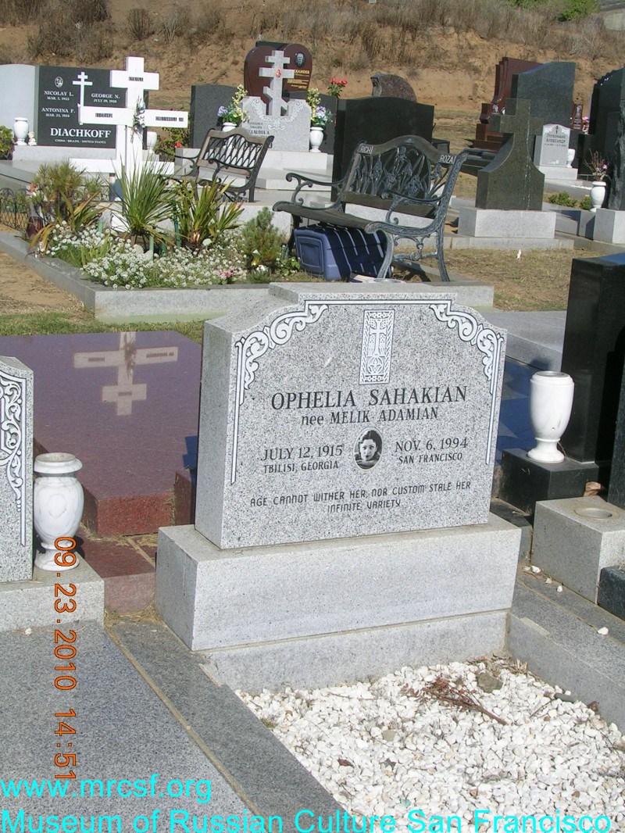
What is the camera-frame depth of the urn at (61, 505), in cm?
337.6
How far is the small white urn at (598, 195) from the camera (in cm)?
1270.0
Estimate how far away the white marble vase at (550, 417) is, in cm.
415.3
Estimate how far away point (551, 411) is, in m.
4.086
